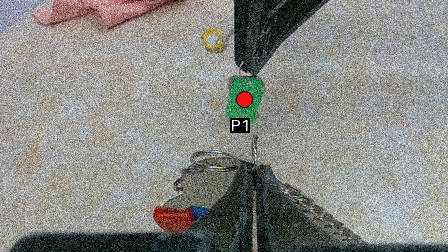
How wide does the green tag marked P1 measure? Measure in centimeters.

2.1

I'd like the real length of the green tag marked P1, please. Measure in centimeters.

3.2

